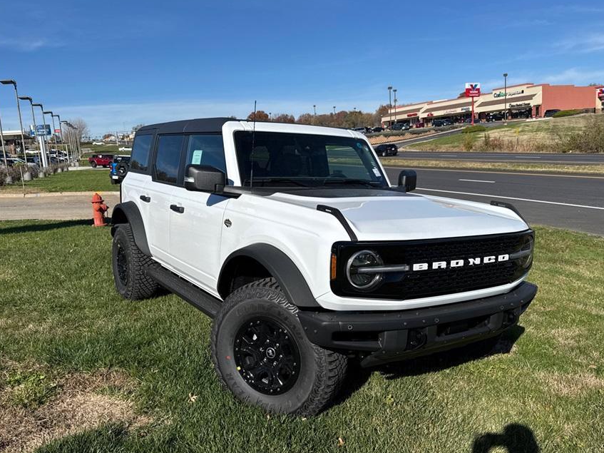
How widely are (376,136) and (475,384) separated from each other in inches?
2952

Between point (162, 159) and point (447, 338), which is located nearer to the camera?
point (447, 338)

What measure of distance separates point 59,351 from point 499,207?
11.9 ft

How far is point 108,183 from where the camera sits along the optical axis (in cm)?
2318

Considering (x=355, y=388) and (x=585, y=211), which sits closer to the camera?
(x=355, y=388)

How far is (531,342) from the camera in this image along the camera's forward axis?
4.25 metres

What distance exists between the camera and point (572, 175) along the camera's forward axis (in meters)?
19.9

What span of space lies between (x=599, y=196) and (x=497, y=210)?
40.8ft

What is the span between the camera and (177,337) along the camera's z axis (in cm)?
422

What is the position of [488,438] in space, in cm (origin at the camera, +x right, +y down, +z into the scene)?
(111, 126, 289)

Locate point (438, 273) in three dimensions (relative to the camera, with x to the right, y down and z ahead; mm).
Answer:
(790, 272, 2824)

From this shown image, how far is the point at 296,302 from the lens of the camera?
8.89 feet

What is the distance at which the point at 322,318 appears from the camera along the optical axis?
8.57 feet

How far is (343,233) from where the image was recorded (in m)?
2.60

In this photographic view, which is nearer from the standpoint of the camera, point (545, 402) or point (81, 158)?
point (545, 402)

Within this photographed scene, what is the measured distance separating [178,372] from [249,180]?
5.00ft

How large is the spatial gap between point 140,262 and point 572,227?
842 cm

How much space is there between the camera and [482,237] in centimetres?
298

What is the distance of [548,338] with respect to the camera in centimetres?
434

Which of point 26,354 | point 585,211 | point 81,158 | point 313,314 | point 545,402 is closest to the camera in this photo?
point 313,314

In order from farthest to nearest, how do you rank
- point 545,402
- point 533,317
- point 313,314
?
point 533,317
point 545,402
point 313,314

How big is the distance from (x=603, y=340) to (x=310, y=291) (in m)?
3.12

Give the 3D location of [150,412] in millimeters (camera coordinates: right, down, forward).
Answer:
(-954, 1175, 3067)
